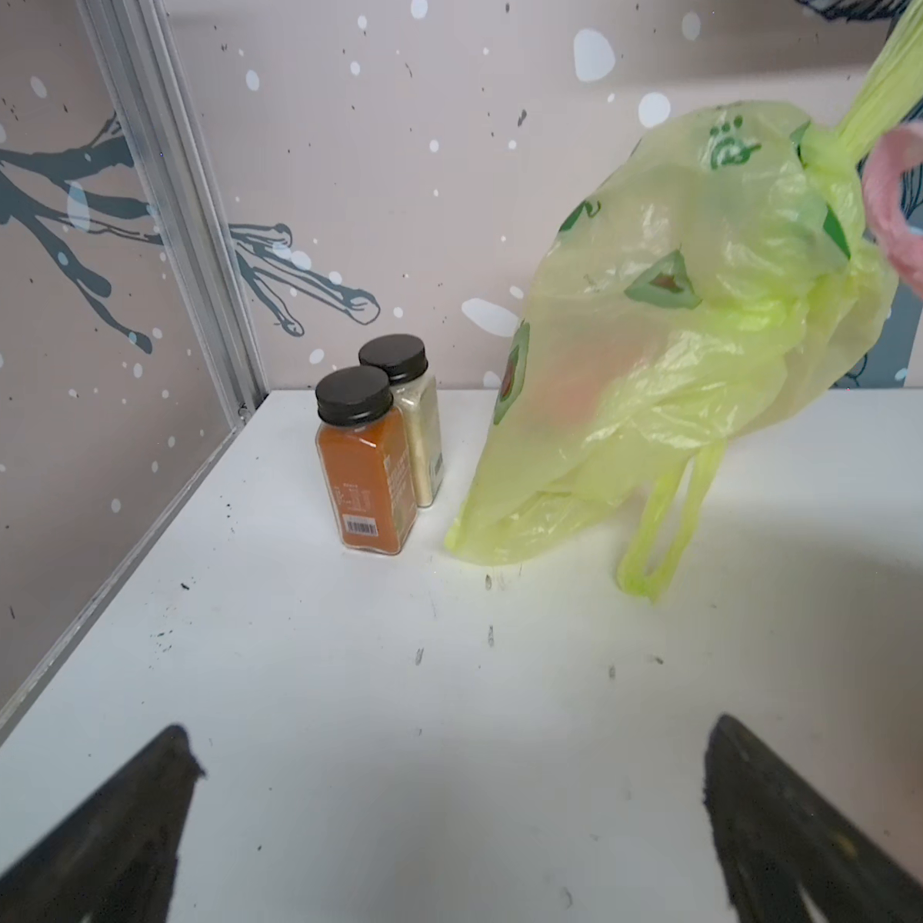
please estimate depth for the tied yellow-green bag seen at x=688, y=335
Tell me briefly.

About 23.2 centimeters.

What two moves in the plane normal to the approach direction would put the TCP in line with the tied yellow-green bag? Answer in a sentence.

Move 11.1 centimeters to the right and 2.6 centimeters up to align with the tied yellow-green bag.

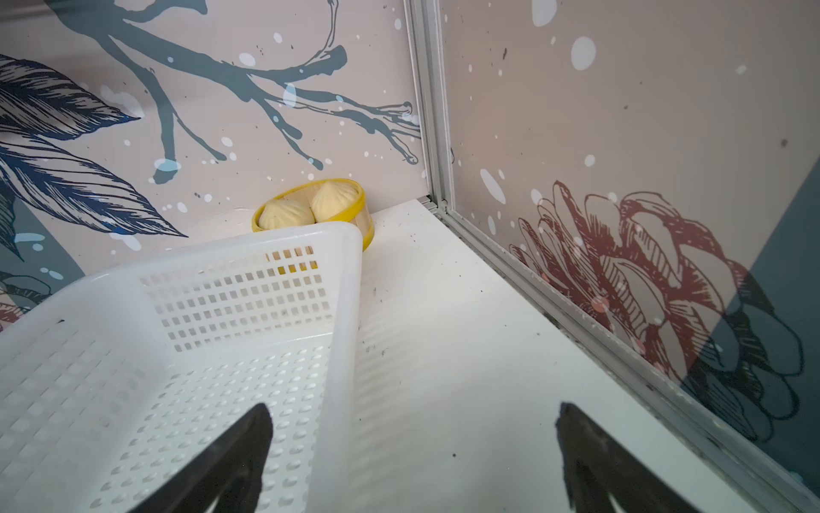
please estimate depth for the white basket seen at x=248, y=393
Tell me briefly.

About 25.6 centimeters.

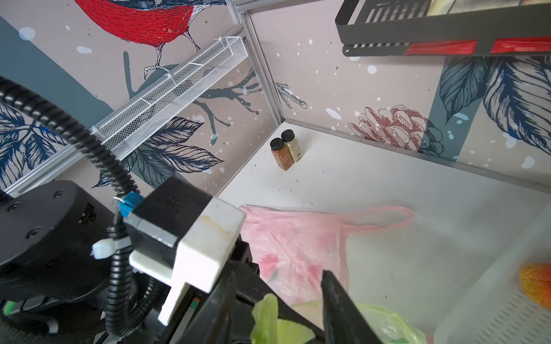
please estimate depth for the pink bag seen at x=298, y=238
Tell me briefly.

About 51.8 centimeters.

